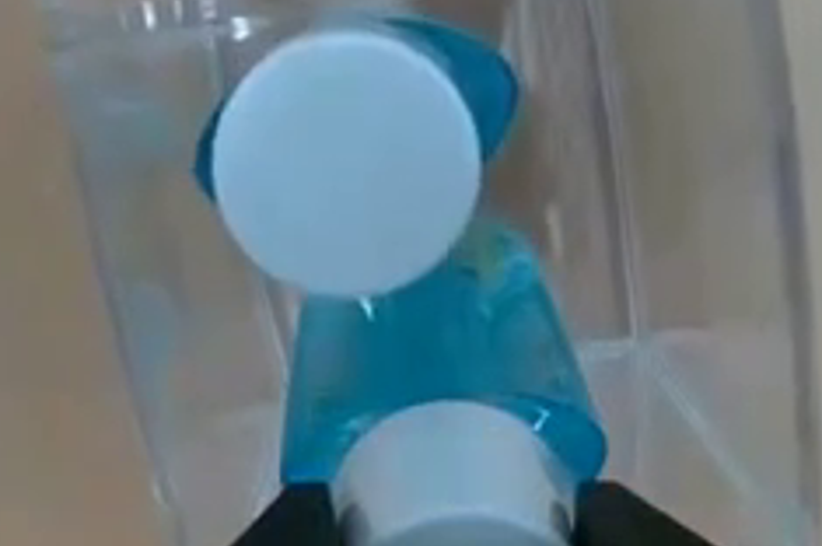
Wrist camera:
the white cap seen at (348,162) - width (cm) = 2.3
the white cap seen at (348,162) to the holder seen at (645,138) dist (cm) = 10.5
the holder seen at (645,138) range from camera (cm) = 18.6
